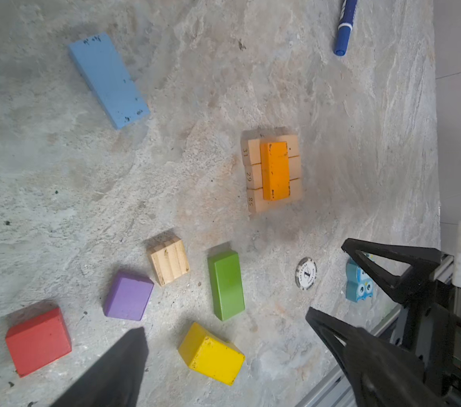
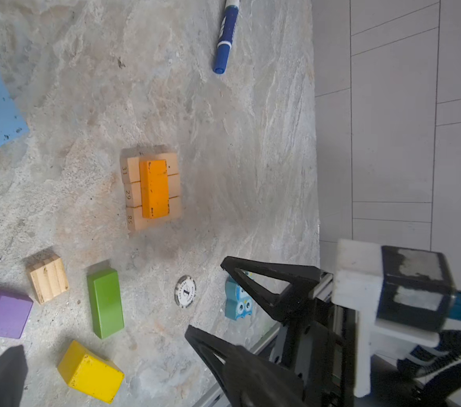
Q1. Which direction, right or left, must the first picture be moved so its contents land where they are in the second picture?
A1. left

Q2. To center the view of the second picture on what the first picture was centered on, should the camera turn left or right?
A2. left

